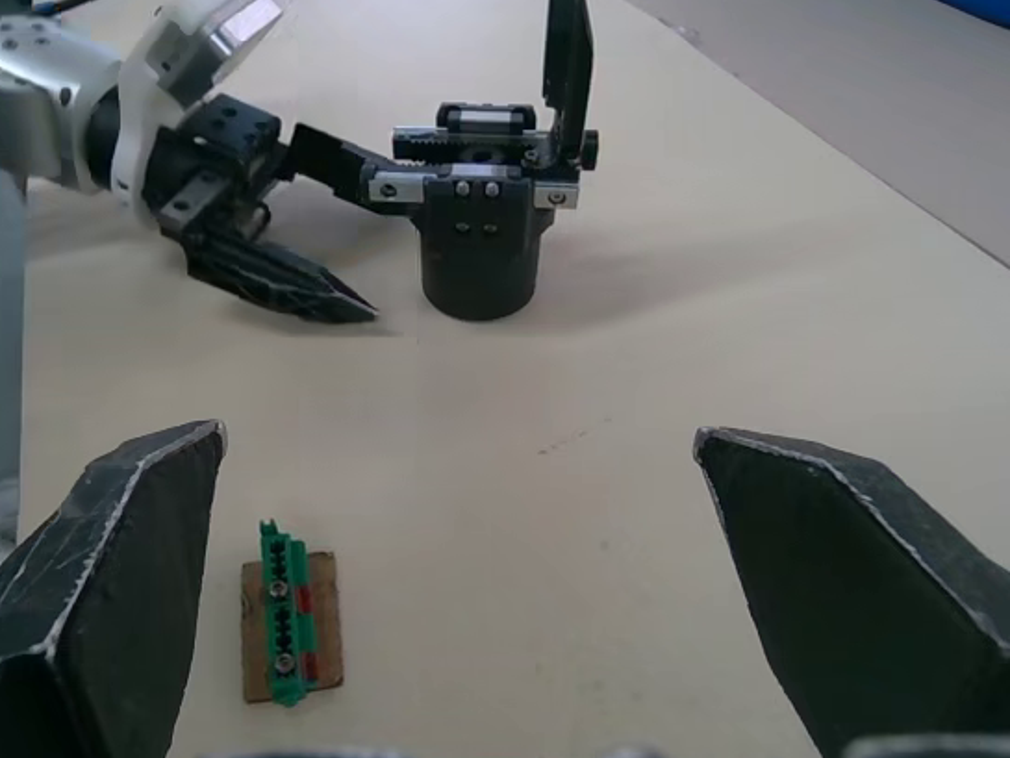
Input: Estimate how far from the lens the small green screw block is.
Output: Approx. 203 mm.
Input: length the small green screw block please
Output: Approx. 45 mm.
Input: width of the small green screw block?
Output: Approx. 12 mm.
